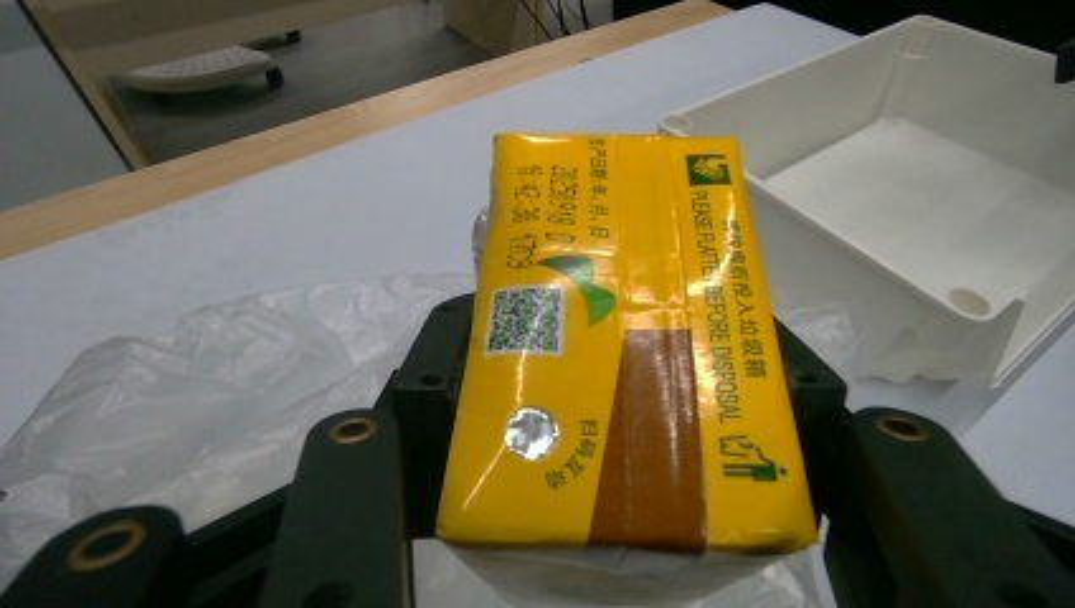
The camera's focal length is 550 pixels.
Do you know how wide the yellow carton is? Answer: 4.3 cm
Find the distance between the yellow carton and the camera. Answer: 7.0 cm
